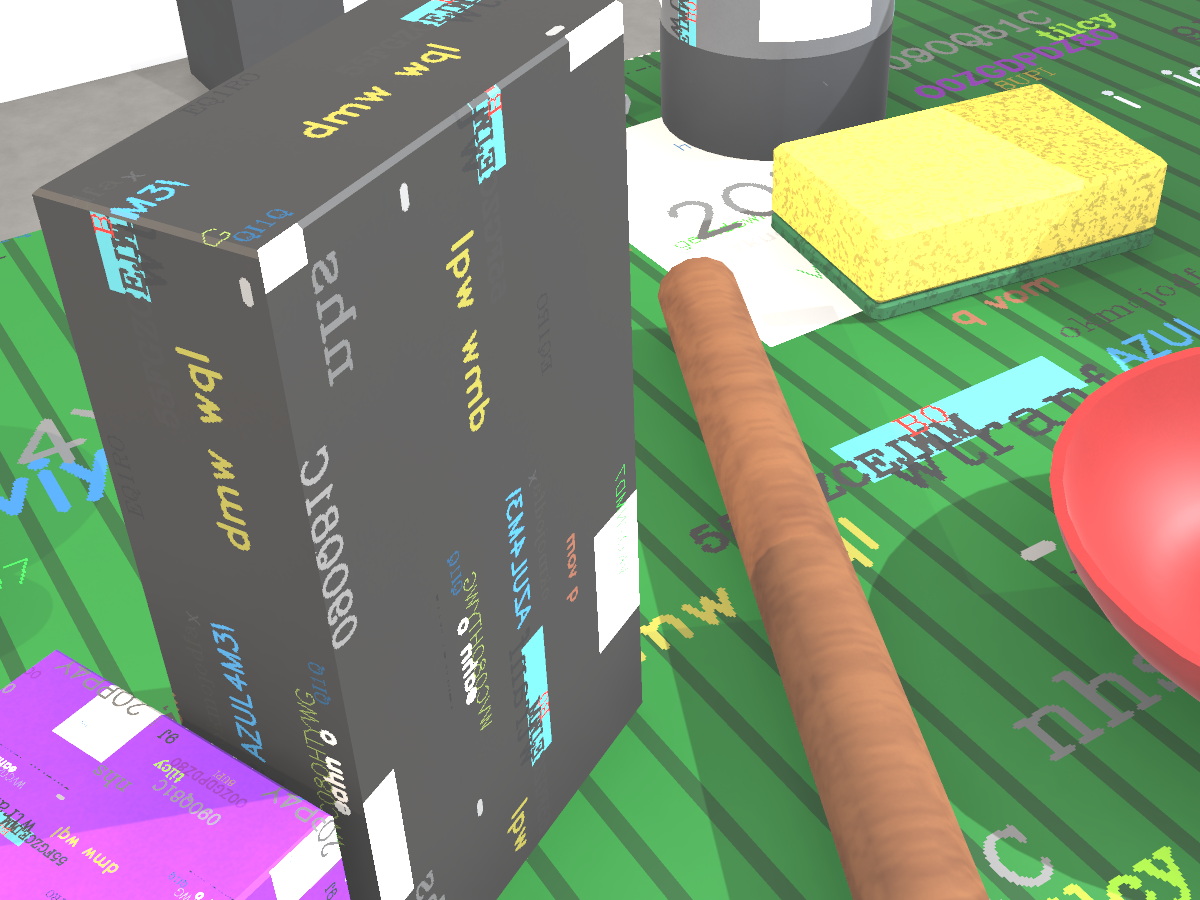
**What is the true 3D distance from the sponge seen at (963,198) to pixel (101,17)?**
~2726mm

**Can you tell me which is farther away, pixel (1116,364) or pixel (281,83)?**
Pixel (1116,364)

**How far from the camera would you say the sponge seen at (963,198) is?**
~491mm

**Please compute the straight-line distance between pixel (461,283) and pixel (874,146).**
~309mm

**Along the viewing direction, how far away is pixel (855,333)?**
~489mm

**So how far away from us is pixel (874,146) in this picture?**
~522mm

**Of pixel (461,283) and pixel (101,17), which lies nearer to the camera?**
Pixel (461,283)

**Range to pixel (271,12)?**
~2645mm

